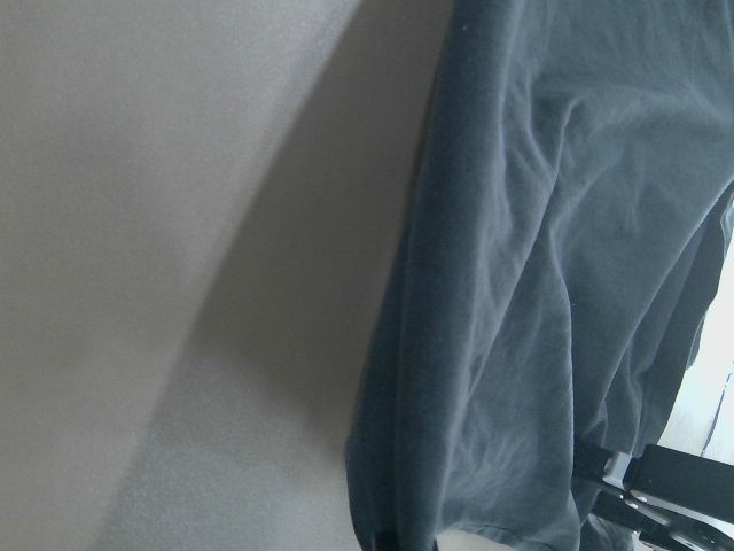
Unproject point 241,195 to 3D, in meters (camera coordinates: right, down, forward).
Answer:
(-0.038, -0.025, 0.161)

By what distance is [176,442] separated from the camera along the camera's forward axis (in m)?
0.166

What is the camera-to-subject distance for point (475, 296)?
172 millimetres

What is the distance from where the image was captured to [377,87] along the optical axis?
182 mm

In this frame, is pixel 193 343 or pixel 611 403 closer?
pixel 193 343

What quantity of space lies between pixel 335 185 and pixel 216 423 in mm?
87

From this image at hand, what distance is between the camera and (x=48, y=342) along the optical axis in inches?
5.49

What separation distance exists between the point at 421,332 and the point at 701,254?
1.027ft

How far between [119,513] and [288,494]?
59 mm

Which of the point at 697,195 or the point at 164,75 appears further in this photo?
the point at 697,195

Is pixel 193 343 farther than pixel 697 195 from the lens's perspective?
No

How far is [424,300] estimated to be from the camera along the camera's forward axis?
164mm

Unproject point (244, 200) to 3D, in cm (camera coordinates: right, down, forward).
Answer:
(-3.7, -2.4, 16.2)

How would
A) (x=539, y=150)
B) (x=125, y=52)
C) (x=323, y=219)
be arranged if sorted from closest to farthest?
(x=125, y=52) < (x=323, y=219) < (x=539, y=150)

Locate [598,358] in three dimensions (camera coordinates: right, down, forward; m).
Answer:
(0.129, 0.045, 0.298)

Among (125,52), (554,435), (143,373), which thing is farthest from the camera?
(554,435)

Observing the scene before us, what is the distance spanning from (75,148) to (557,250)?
0.215 metres

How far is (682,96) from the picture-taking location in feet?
0.987

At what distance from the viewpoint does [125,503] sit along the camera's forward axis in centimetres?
16.0

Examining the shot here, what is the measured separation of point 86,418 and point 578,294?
9.39 inches

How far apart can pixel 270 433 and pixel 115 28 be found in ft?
0.431

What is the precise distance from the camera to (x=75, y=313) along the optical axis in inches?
5.60

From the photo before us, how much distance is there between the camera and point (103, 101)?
13.5 cm
